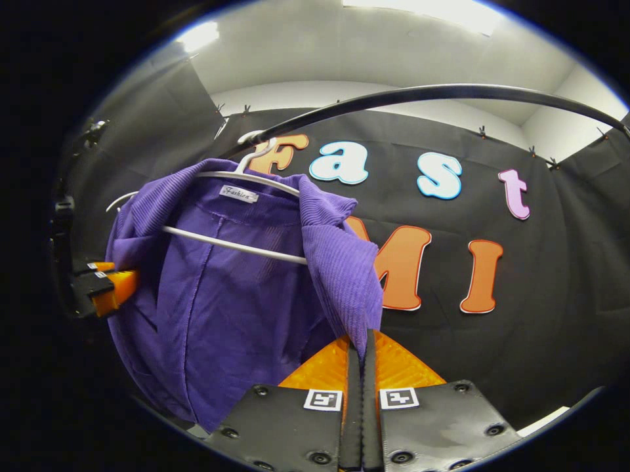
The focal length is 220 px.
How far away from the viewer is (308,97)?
142.9cm

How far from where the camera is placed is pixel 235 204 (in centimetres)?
26.3

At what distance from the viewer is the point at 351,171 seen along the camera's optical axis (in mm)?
794

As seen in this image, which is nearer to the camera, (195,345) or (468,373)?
(195,345)

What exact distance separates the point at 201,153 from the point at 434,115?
66.90 inches

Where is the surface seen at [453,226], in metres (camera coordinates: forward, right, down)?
(0.646, 0.498, -0.043)

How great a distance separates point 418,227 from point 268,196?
587 millimetres

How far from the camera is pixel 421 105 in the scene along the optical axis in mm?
1310

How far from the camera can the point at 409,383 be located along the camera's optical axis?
0.07m

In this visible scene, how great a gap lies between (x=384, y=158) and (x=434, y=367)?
952 mm

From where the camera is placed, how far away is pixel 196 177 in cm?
26.2

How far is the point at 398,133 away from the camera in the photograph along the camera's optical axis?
0.83 m

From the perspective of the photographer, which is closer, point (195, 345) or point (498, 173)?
point (195, 345)

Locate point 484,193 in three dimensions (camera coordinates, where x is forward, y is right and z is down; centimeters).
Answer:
(65.7, 70.1, -21.9)

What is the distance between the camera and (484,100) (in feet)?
3.92

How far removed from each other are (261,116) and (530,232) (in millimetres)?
1566

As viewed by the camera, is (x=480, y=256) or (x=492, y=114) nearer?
(x=480, y=256)
